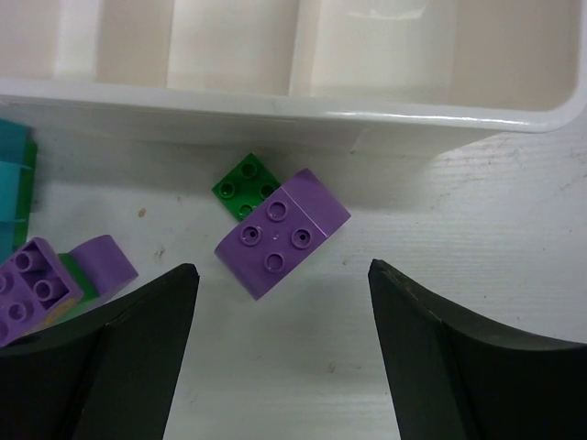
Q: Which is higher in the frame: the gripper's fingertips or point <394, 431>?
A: the gripper's fingertips
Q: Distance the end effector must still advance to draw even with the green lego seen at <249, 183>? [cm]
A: 6.6
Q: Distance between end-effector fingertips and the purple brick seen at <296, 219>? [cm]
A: 2.4
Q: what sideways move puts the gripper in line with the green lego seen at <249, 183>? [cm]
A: 2.0 left
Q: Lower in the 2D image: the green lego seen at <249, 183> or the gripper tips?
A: the gripper tips
